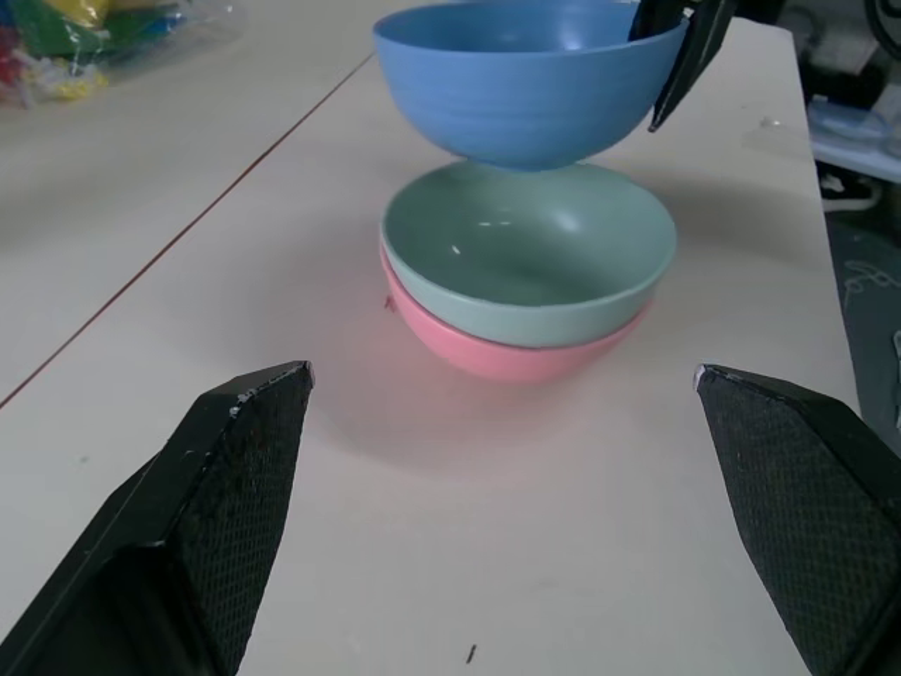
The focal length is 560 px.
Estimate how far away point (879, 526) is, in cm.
5.9
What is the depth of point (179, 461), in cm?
6.4
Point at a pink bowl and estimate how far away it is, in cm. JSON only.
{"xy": [489, 359], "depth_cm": 21.5}
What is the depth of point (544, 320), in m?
0.19
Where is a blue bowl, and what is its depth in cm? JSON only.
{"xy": [530, 85], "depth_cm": 19.2}
